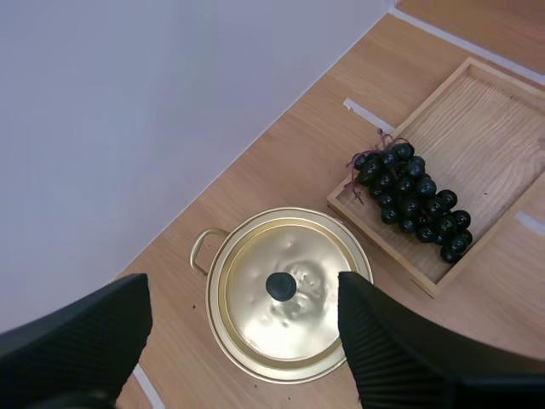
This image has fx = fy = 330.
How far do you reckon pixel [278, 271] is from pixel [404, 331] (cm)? About 27.1cm.
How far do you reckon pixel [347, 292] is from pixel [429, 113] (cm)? About 39.1cm.
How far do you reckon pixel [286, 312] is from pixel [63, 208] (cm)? About 24.5cm.
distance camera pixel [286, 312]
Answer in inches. 12.6in or so.
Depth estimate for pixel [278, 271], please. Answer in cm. 33.6cm, roughly.
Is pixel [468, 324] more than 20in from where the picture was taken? no
